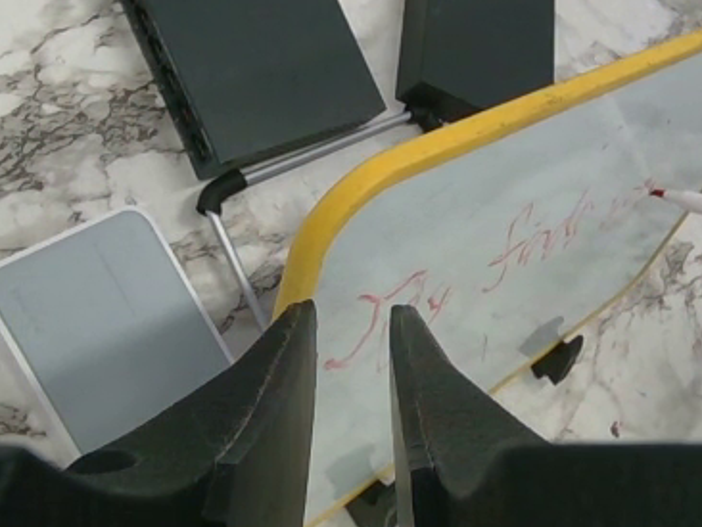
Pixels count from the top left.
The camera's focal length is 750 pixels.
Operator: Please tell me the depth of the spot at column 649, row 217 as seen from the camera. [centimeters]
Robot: approximately 33.4 cm
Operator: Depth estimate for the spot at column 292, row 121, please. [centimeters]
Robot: approximately 34.5 cm
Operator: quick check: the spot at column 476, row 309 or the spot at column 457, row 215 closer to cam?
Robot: the spot at column 457, row 215
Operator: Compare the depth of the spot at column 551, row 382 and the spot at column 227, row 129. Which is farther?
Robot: the spot at column 551, row 382
